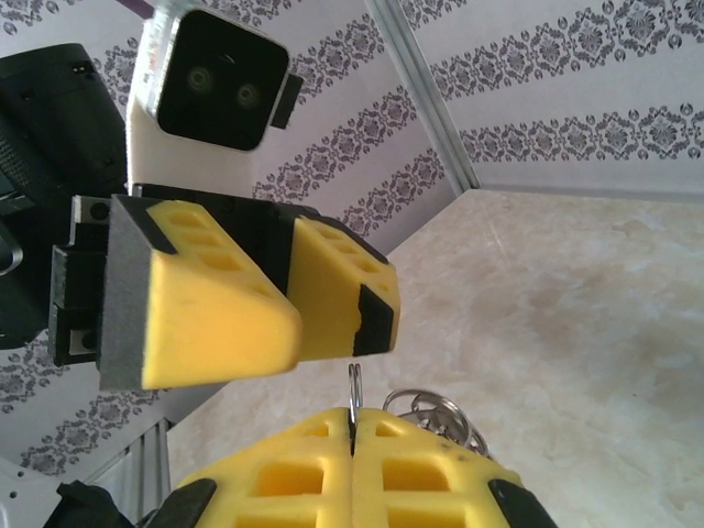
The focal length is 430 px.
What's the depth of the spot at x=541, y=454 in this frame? I'd say 36.0 centimetres.
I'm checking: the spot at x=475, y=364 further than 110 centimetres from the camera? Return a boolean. False
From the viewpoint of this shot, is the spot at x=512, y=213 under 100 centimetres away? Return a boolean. True
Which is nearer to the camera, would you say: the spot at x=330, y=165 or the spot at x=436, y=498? The spot at x=436, y=498 is closer to the camera.
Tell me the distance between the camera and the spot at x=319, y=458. About 7.0 centimetres.
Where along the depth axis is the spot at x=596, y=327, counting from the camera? Maybe 43.4 centimetres.
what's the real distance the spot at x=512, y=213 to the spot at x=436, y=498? 69.6 centimetres or so.
